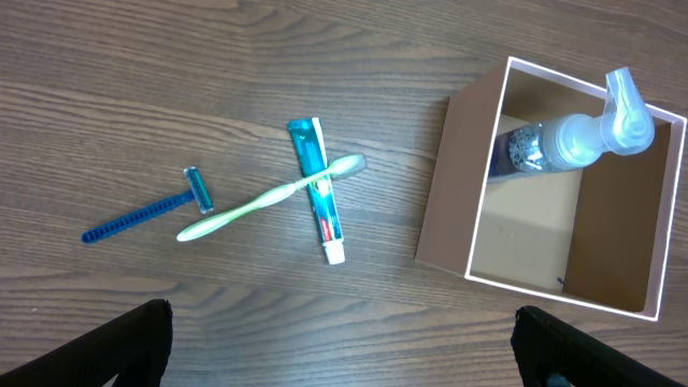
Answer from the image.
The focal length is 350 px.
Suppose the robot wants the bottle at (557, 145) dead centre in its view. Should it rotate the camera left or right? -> right
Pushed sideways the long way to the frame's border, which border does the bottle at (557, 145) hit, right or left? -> left
